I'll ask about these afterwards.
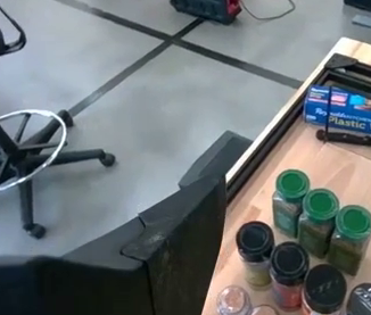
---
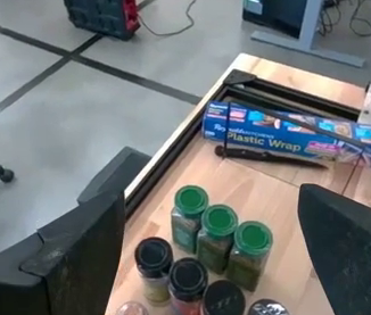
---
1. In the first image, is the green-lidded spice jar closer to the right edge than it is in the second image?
yes
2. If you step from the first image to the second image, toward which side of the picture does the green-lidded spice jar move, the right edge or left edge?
left edge
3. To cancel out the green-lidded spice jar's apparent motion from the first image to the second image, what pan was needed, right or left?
left
